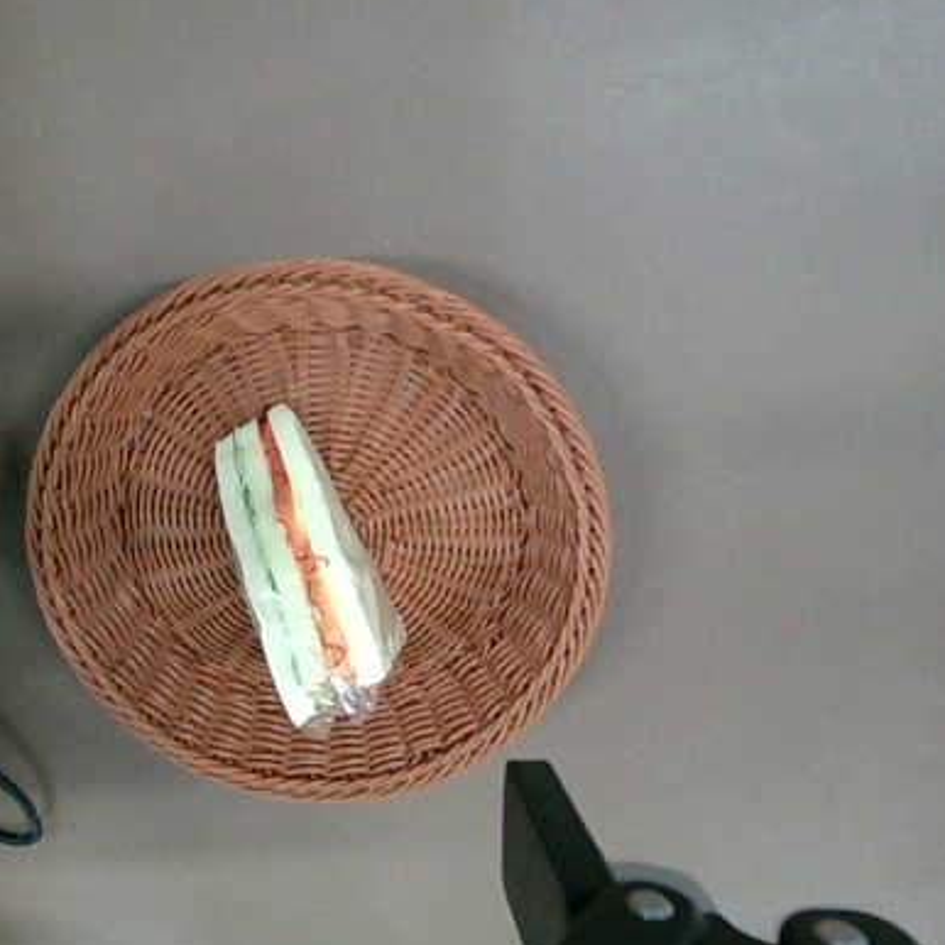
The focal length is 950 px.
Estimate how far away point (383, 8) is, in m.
0.445
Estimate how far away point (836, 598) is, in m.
0.528
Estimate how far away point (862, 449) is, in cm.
50.0
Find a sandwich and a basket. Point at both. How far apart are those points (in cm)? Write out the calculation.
Sandwich: at (302, 566), depth ≈ 43.9 cm
Basket: at (510, 473), depth ≈ 50.2 cm
Difference across the image ≈ 11.4 cm
Depth difference = 50.2 - 43.9 = 6.3 cm
Total distance = √(difference across the image² + depth difference²) = √(11.4² + 6.3²) = 13.0 cm
